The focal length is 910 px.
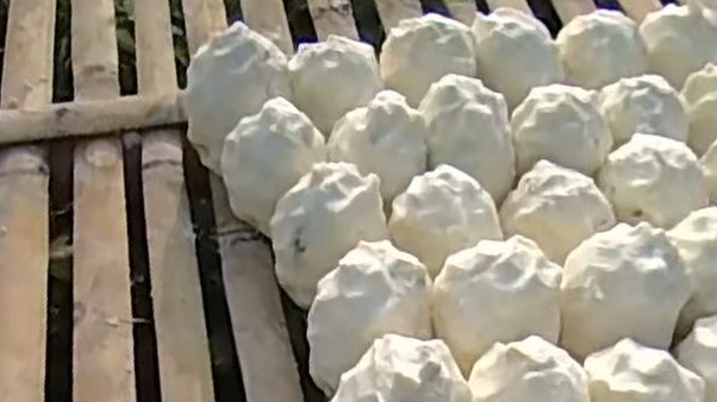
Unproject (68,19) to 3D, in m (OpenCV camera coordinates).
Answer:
(-0.296, -0.185, 0.925)

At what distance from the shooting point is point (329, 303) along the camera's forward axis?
23.61 inches

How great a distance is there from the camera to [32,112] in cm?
80.6

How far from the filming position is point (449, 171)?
0.671 m

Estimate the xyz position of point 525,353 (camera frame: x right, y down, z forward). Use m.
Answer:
(0.099, 0.091, 0.544)

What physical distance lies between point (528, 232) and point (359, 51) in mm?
213

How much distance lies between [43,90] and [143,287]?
25.7 centimetres

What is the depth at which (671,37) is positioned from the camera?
81.1 centimetres

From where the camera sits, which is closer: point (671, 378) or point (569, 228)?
point (671, 378)

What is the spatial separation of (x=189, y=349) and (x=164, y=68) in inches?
13.02

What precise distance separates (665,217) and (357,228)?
0.735 feet

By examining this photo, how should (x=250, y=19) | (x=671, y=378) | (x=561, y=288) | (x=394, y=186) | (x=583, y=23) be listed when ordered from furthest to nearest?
1. (x=250, y=19)
2. (x=583, y=23)
3. (x=394, y=186)
4. (x=561, y=288)
5. (x=671, y=378)

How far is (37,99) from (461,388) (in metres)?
0.509

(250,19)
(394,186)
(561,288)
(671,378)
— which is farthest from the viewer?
(250,19)

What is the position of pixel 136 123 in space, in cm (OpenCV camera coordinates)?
(-20.0, -7.0, 81.7)

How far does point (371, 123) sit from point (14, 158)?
326 millimetres

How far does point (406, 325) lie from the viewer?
1.928ft

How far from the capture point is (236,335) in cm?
67.1

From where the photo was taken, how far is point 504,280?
58.5 centimetres

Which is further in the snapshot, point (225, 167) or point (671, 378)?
point (225, 167)

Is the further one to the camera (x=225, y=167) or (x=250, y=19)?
(x=250, y=19)

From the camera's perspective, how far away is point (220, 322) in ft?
2.236

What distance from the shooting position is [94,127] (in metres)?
0.809
